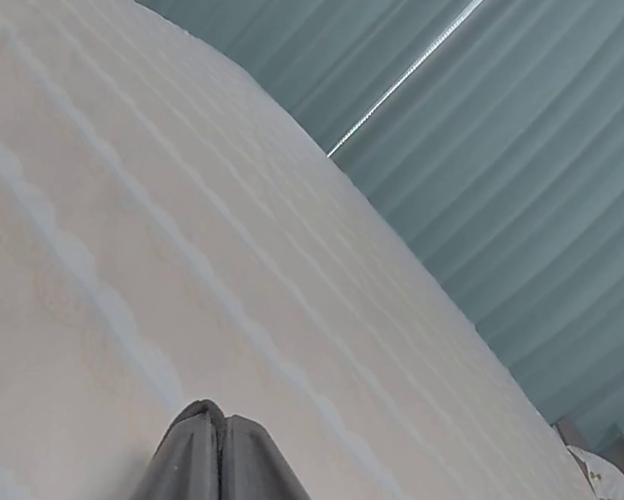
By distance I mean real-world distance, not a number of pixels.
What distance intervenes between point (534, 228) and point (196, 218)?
130.2 centimetres

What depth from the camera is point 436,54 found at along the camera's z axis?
1.232 metres

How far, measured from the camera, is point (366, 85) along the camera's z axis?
4.269ft

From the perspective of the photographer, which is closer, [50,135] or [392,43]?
[50,135]

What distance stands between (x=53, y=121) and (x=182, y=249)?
109 millimetres

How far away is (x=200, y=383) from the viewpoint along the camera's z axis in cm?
16.1

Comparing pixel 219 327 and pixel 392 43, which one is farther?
pixel 392 43

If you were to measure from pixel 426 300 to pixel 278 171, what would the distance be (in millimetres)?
400

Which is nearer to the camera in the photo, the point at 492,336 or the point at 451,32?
the point at 451,32

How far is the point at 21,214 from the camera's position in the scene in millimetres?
134

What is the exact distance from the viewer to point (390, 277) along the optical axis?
624 millimetres

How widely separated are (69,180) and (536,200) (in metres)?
1.383

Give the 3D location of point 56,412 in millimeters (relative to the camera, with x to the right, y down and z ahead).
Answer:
(-75, 52, 100)

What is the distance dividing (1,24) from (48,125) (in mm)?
122

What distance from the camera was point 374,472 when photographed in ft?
0.730

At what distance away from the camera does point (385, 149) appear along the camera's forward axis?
1.325 m

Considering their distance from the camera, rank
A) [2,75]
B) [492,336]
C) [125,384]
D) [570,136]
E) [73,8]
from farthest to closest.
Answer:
1. [492,336]
2. [570,136]
3. [73,8]
4. [2,75]
5. [125,384]

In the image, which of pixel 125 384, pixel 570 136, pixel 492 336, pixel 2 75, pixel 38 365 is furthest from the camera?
pixel 492 336

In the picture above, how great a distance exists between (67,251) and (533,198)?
139.1 cm

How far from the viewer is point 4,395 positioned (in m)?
0.089

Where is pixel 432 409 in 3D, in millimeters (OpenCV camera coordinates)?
(120, 152, 374)

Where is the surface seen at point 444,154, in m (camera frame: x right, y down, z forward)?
(0.440, -0.305, 1.285)

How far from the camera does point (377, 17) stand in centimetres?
125.2
